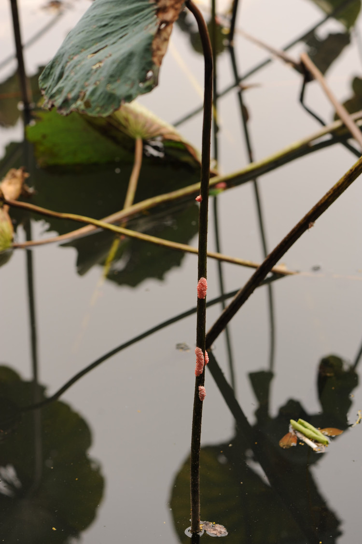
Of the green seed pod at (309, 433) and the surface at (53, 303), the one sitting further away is the surface at (53, 303).
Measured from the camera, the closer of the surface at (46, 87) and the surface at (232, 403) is the surface at (46, 87).
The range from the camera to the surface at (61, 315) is 4.6 feet.
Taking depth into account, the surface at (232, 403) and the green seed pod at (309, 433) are 0.4 feet apart.
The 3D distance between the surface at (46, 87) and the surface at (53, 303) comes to 1.9 feet.
